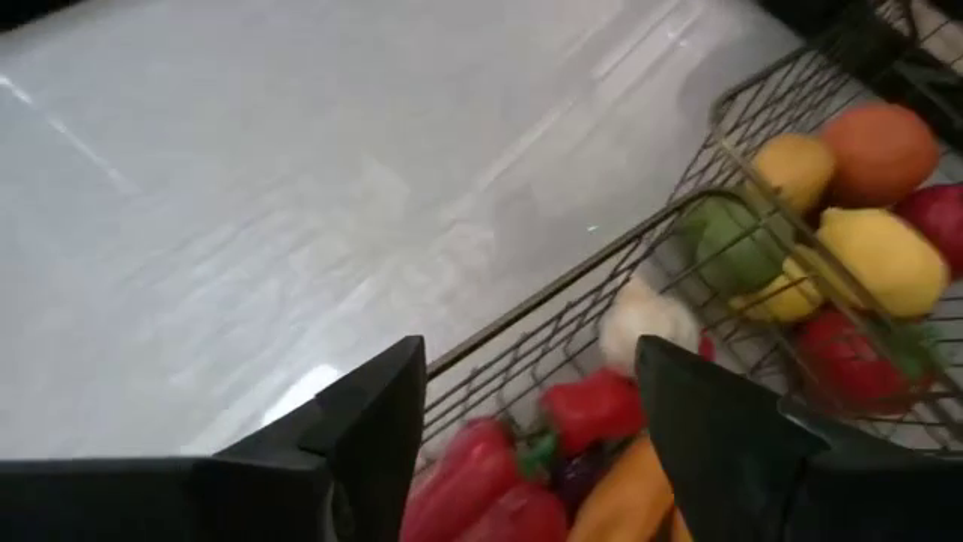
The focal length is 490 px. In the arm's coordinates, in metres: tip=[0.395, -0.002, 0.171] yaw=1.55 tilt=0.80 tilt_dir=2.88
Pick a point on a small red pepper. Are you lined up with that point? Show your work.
Small red pepper: pixel (473, 475)
Spot straight below the gripper: (431, 440)
Offset right in the image ≈ 0.012 m
Offset up in the image ≈ -0.019 m
Image right, in the arm's axes = (cos(yaw), sin(yaw)) = (cos(1.55), sin(1.55)) = (0.021, 1.000)
Image up, in the arm's axes = (-sin(yaw), cos(yaw)) = (-1.000, 0.021)
Move = offset right × image right + offset up × image up = 0.012 × (0.021, 1.000) + (-0.019) × (-1.000, 0.021) = (0.019, 0.012) m
Target = tip + move = (0.395, -0.002) + (0.019, 0.012) = (0.414, 0.010) m
Length of the move = √(0.019² + 0.012²) = 0.022 m
Lined up (within 0.02 m)? 0.022 ≥ 0.02, so no
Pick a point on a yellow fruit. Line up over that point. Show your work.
Yellow fruit: pixel (793, 160)
Spot straight below the gripper: (431, 440)
Offset right in the image ≈ 0.226 m
Offset up in the image ≈ 0.177 m
Image right, in the arm's axes = (cos(yaw), sin(yaw)) = (cos(1.55), sin(1.55)) = (0.021, 1.000)
Image up, in the arm's axes = (-sin(yaw), cos(yaw)) = (-1.000, 0.021)
Move = offset right × image right + offset up × image up = 0.226 × (0.021, 1.000) + 0.177 × (-1.000, 0.021) = (-0.172, 0.230) m
Target = tip + move = (0.395, -0.002) + (-0.172, 0.230) = (0.223, 0.228) m
Length of the move = √((-0.172)² + 0.230²) = 0.287 m
Lined up already (within 0.02 m)? 0.287 ≥ 0.02, so no
